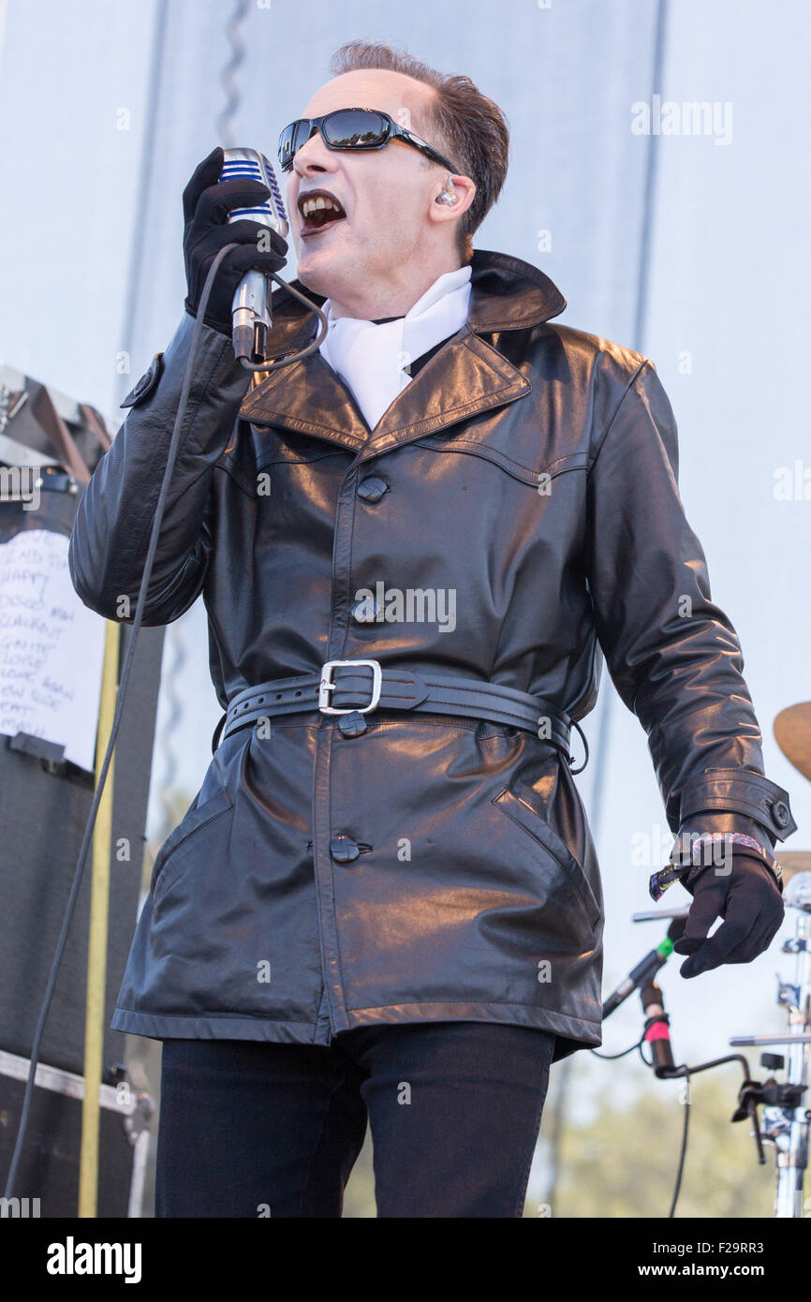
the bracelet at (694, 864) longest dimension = 0.3 feet
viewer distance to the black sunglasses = 7.2 feet
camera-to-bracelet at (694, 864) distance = 6.2 feet
